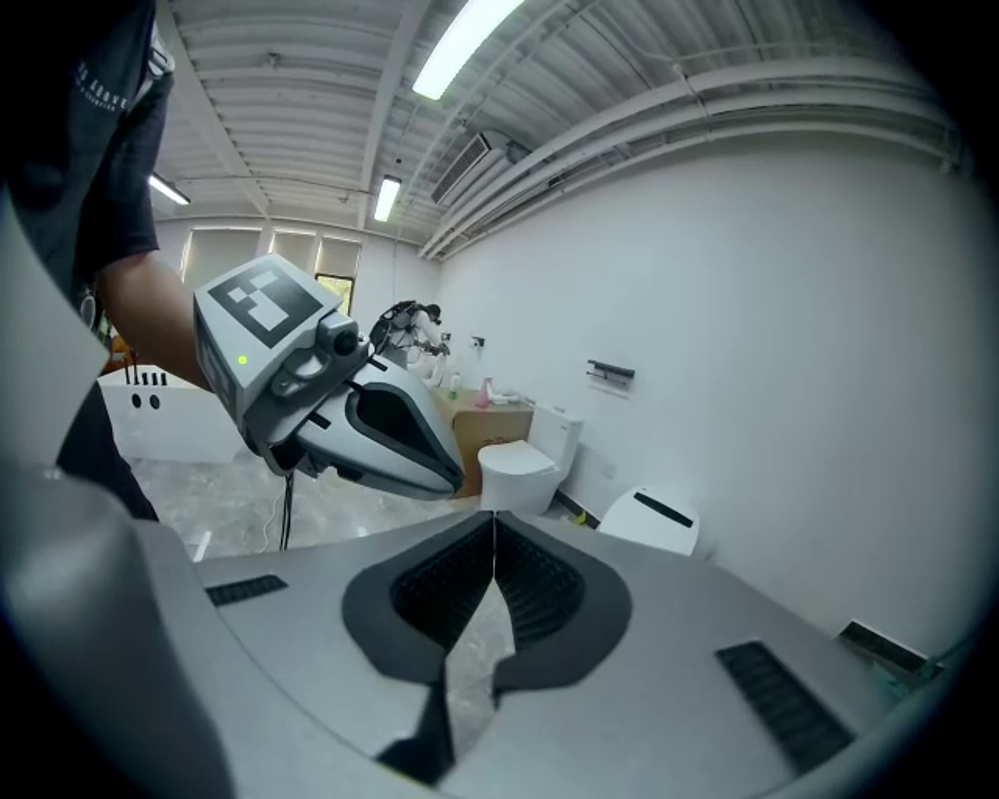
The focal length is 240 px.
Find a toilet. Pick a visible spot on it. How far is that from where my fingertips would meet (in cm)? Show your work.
Where the fingertips would meet: at (482, 505), depth: about 10.7 cm
Toilet: at (522, 473), depth: about 130.0 cm
Ahead = object depth - fingertip depth = 130.0 - 10.7 = 119.3 cm
Right of the fingertips: about 15.1 cm
Down from the fingertips: about 39.8 cm
Distance = sqrt(ahead^2 + right^2 + down^2) = sqrt(119.3^2 + 15.1^2 + 39.8^2) = 126.7 cm
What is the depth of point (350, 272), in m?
3.73
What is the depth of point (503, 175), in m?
1.63
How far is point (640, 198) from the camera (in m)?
1.18
